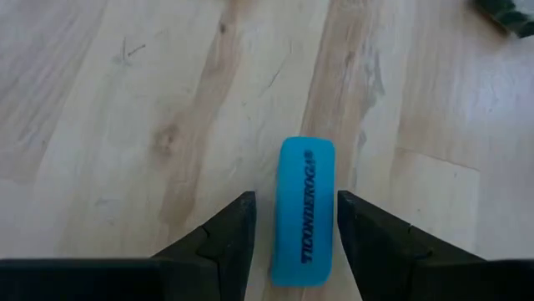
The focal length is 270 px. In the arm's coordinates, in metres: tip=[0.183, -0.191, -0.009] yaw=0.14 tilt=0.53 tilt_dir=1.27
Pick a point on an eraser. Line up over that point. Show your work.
Eraser: at (306, 162)
Where the gripper would land: (294, 201)
Offset right in the picture ~ 0.003 m
Offset up in the picture ~ 0.015 m
Picture right, in the arm's axes = (cos(yaw), sin(yaw)) = (cos(0.14), sin(0.14)) = (0.990, 0.140)
Picture up, in the arm's axes = (-sin(yaw), cos(yaw)) = (-0.140, 0.990)
Move = offset right * picture right + offset up * picture up = 0.003 * (0.990, 0.140) + 0.015 * (-0.140, 0.990) = (0.001, 0.015) m
Goal = tip + move = (0.183, -0.191) + (0.001, 0.015) = (0.184, -0.176) m
Distance to move = sqrt(0.001**2 + 0.015**2) = 0.015 m
Lined up before the move (within 0.02 m)? 0.015 < 0.02, so yes
